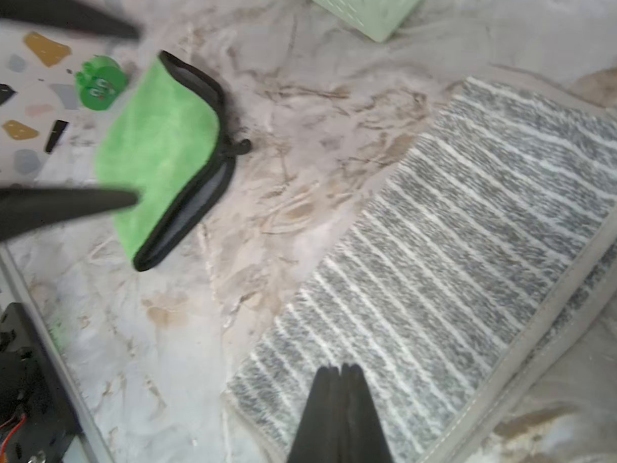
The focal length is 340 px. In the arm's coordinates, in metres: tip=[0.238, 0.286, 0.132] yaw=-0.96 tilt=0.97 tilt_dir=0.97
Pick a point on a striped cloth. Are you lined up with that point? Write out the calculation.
Striped cloth: at (464, 243)
Where the gripper would land, going straight down: (436, 367)
Error right in the picture ≈ 0.023 m
Error up in the picture ≈ 0.063 m
Picture right, in the arm's axes = (cos(yaw), sin(yaw)) = (cos(-0.96), sin(-0.96)) = (0.574, -0.819)
Picture up, in the arm's axes = (-sin(yaw), cos(yaw)) = (0.819, 0.574)
Move = error right × picture right + error up × picture up = 0.023 × (0.574, -0.819) + 0.063 × (0.819, 0.574) = (0.065, 0.017) m
Target = tip + move = (0.238, 0.286) + (0.065, 0.017) = (0.303, 0.303) m
Length of the move = √(0.065² + 0.017²) = 0.067 m
Lined up (within 0.02 m)? 0.067 ≥ 0.02, so no
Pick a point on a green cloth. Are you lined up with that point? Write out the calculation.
Green cloth: at (157, 146)
Where the gripper would land, going straight down: (436, 367)
Error right in the picture ≈ -0.253 m
Error up in the picture ≈ 0.182 m
Picture right, in the arm's axes = (cos(yaw), sin(yaw)) = (cos(-0.96), sin(-0.96)) = (0.574, -0.819)
Picture up, in the arm's axes = (-sin(yaw), cos(yaw)) = (0.819, 0.574)
Move = error right × picture right + error up × picture up = -0.253 × (0.574, -0.819) + 0.182 × (0.819, 0.574) = (0.004, 0.312) m
Target = tip + move = (0.238, 0.286) + (0.004, 0.312) = (0.242, 0.598) m
Length of the move = √(0.004² + 0.312²) = 0.312 m
Lined up (within 0.02 m)? 0.312 ≥ 0.02, so no
